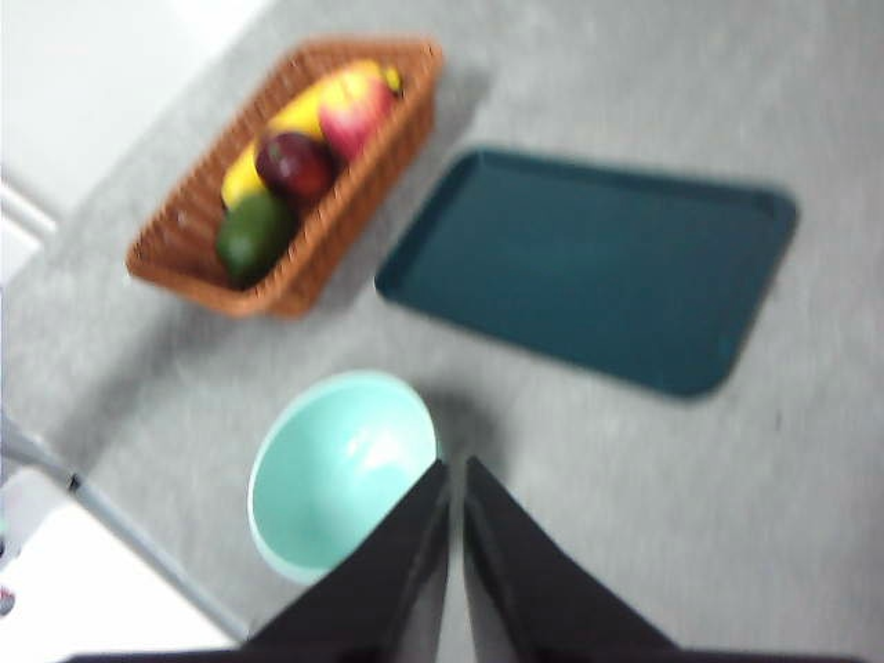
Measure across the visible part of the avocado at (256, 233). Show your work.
Real size: about 6.8 cm
Edge pixels: (225, 264), (285, 205)
Size in pixels = sqrt((285 - 225)^2 + (264 - 205)^2) = 84 px
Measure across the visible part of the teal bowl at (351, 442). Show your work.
Real size: about 11.8 cm
Edge pixels: (258, 548), (405, 384)
Size in pixels = sqrt((405 - 258)^2 + (548 - 384)^2) = 220 px
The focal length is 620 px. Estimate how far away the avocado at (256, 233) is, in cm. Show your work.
Depth = focal length * real size / size in pixels = 620 * 6.8 / 84 = 50.2 cm
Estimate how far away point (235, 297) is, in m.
0.452
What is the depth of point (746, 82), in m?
0.458
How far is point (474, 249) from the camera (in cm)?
47.1
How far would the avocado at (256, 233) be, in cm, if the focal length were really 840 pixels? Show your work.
Depth = focal length * real size / size in pixels = 840 * 6.8 / 84 = 68.0 cm
